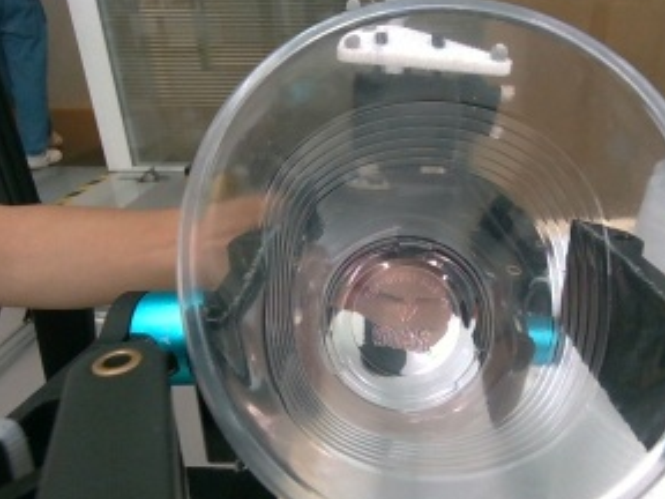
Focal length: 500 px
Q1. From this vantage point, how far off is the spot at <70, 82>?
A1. 283 centimeters

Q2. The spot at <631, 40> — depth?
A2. 146 centimeters

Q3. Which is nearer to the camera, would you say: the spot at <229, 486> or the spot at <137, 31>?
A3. The spot at <229, 486>

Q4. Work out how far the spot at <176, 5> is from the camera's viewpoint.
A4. 239 centimeters

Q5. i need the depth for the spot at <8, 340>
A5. 169 centimeters

